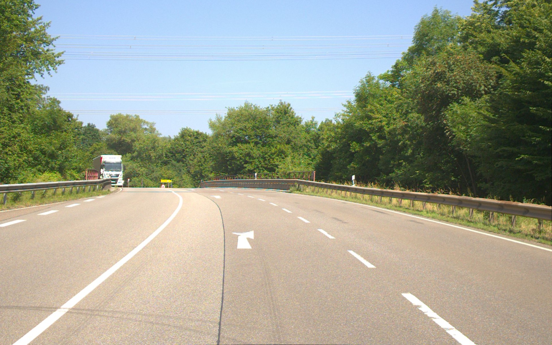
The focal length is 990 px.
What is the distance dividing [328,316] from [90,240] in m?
10.1

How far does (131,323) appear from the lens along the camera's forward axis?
932cm

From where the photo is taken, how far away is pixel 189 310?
1013 cm

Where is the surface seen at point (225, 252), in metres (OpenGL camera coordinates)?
(-0.82, -1.41, -16.74)

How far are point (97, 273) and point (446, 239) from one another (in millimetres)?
9191

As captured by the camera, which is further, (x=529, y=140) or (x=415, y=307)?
(x=529, y=140)

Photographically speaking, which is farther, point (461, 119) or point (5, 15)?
point (5, 15)

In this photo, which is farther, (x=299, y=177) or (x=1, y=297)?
(x=299, y=177)

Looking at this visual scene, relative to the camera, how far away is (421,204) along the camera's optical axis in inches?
1415

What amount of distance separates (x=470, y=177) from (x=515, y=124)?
19759mm

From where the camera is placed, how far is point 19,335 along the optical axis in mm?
8550

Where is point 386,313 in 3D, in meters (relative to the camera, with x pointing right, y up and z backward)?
(1.14, -1.46, -9.99)

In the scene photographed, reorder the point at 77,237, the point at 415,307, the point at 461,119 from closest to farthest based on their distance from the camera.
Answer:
1. the point at 415,307
2. the point at 77,237
3. the point at 461,119

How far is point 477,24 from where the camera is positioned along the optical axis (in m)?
51.0

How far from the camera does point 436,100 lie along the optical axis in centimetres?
4502

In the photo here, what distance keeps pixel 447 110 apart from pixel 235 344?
37.4 m

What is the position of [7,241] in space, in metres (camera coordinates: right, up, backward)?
(-4.99, -1.36, -18.42)

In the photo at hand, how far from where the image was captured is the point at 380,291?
38.3 feet

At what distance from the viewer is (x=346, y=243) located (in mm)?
18802

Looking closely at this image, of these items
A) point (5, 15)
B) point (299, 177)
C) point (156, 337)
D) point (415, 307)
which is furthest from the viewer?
point (299, 177)

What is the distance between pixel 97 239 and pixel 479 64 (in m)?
28.5

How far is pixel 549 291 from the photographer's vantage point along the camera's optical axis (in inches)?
469

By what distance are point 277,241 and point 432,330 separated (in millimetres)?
10204
